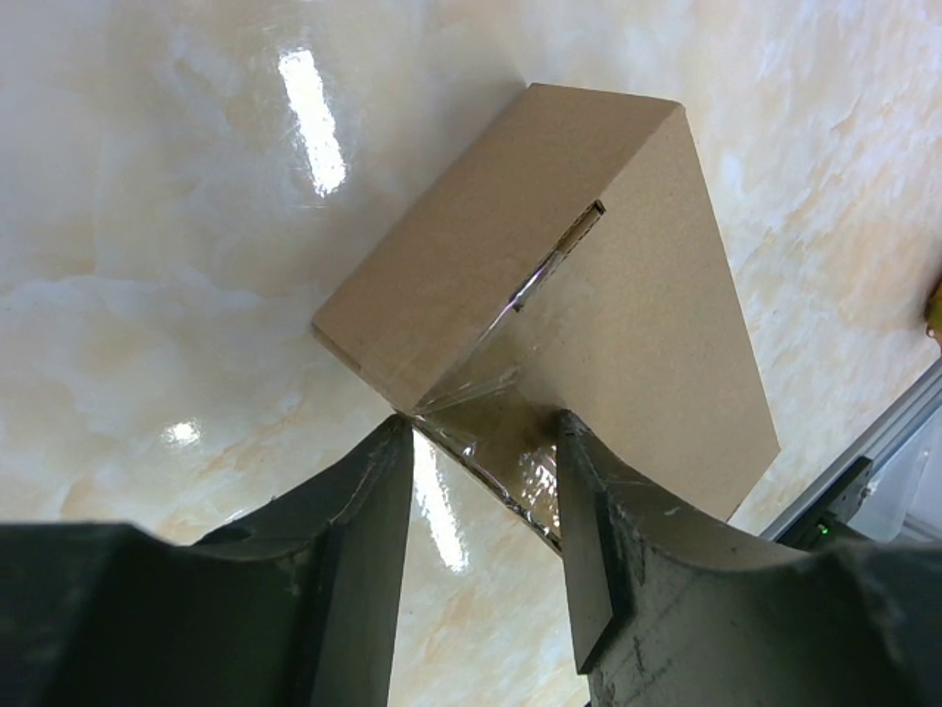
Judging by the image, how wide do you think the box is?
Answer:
8.9 centimetres
